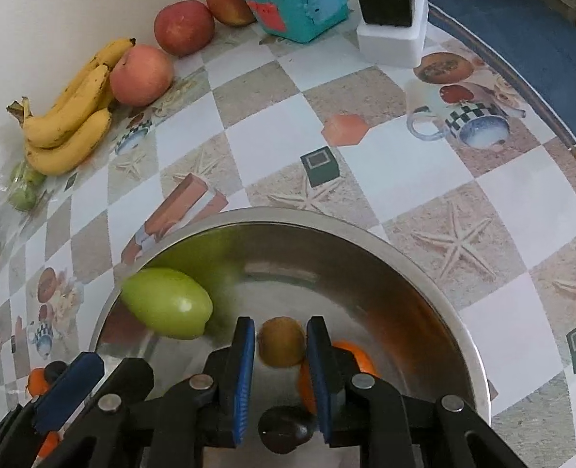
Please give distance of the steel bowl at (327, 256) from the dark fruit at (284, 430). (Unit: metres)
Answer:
Approx. 0.089 meters
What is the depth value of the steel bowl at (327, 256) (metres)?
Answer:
Approx. 0.144 meters
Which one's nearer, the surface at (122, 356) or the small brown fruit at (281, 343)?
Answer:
The small brown fruit at (281, 343)
